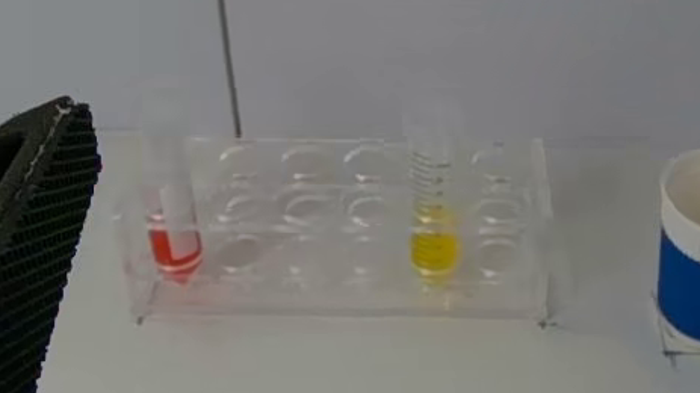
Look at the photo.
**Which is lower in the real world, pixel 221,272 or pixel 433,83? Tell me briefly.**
Of pixel 221,272 and pixel 433,83, pixel 221,272 is lower.

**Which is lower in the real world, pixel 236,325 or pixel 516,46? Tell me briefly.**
Of pixel 236,325 and pixel 516,46, pixel 236,325 is lower.

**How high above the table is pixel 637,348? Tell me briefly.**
Measured up from the table, pixel 637,348 is at 0.0 inches.

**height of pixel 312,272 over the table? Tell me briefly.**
Pixel 312,272 is 0.7 inches above the table.

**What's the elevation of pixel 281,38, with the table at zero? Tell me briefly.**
Pixel 281,38 is 3.0 inches above the table.

